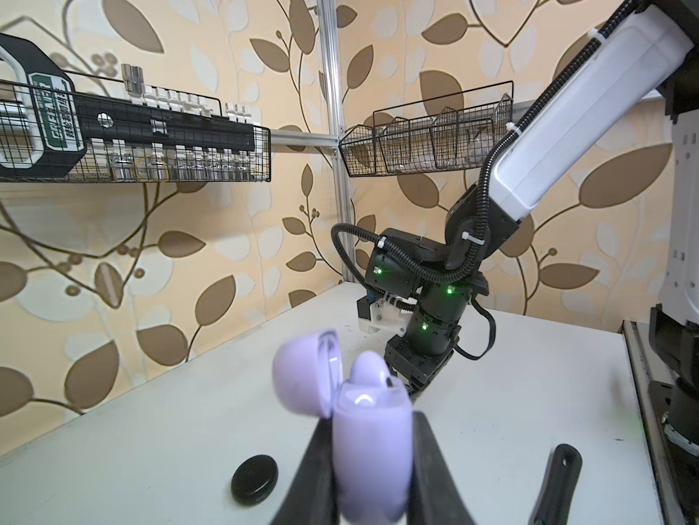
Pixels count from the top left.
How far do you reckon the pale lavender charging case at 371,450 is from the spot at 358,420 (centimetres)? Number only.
0.7

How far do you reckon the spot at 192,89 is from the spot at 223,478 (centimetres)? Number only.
62.8

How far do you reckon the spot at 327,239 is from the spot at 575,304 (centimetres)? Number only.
67.1

